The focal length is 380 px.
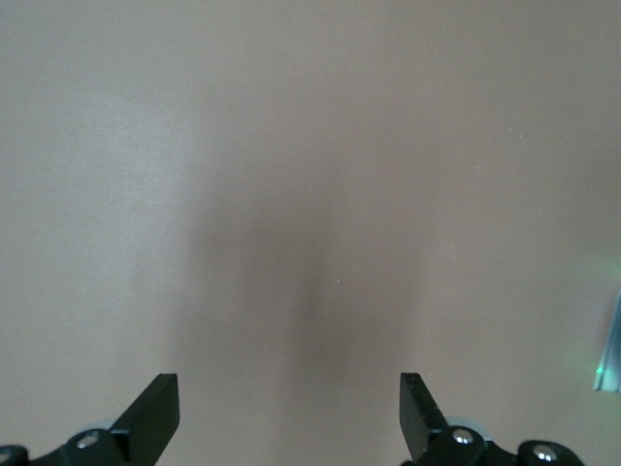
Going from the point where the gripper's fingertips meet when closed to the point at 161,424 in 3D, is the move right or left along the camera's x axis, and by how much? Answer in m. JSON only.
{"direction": "left", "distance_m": 0.044}

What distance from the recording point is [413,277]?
1.295ft

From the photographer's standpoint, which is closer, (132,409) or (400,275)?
(132,409)

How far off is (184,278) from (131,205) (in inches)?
2.92

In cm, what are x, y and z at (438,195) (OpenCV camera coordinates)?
(13.1, -4.4, 39.6)

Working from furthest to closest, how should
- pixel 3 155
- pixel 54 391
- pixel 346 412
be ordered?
pixel 346 412 > pixel 54 391 > pixel 3 155

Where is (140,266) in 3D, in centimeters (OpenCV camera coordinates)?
(-14.4, 2.4, 31.2)

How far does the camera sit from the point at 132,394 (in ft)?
1.045

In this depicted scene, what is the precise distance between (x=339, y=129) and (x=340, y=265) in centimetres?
13.0

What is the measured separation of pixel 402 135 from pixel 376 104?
0.040 m

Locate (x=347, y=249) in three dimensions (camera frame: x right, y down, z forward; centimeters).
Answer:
(3.4, 1.1, 36.9)

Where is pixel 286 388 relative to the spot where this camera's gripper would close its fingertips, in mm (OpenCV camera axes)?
(-15, 84, 197)

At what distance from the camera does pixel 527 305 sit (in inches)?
17.64

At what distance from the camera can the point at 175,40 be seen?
30.6 cm

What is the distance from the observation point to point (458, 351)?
42.2 cm

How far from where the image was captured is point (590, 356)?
491 mm

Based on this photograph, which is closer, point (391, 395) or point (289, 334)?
point (289, 334)

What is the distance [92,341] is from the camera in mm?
306

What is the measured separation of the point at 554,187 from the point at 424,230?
18.7 centimetres

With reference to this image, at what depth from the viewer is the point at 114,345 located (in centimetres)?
31.1

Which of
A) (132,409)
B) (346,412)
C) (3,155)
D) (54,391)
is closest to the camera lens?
(132,409)

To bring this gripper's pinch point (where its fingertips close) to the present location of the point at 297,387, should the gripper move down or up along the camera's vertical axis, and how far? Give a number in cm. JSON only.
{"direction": "down", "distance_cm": 8.4}

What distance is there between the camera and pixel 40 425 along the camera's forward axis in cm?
29.9

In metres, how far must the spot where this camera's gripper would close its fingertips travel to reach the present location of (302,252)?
0.196

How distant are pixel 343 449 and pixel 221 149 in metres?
0.320

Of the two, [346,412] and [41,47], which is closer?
[41,47]

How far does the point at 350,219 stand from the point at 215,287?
0.464ft
